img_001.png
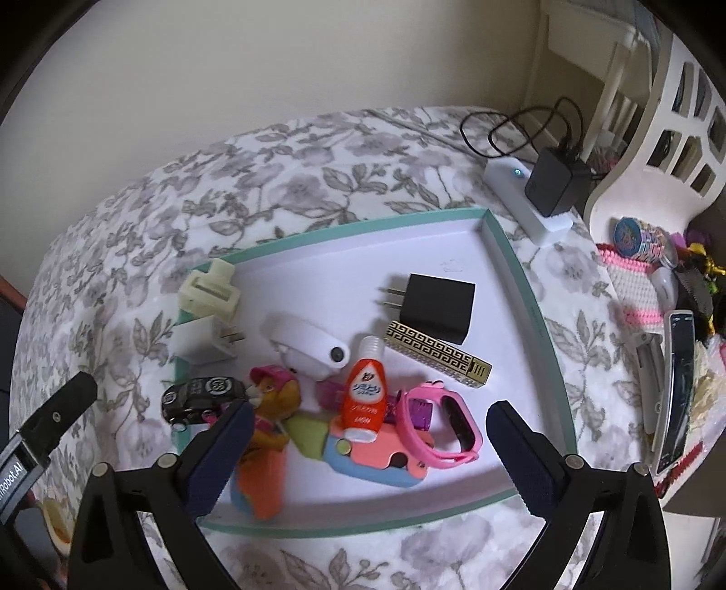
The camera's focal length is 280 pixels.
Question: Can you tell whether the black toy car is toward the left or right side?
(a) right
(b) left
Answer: b

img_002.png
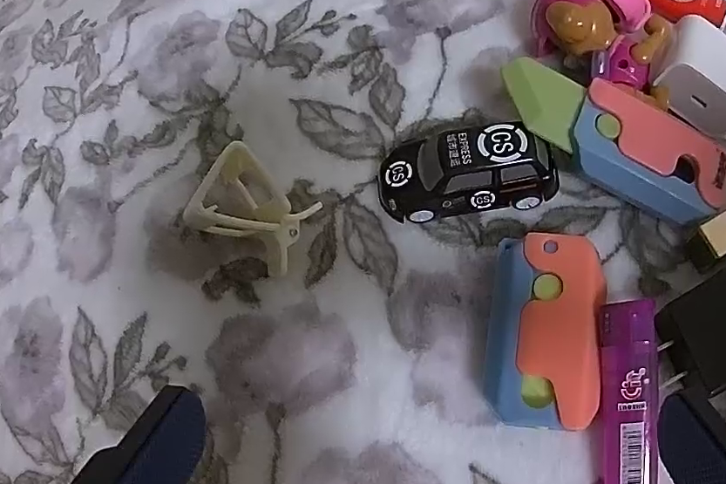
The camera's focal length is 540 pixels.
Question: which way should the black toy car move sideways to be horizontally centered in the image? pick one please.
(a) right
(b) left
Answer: b

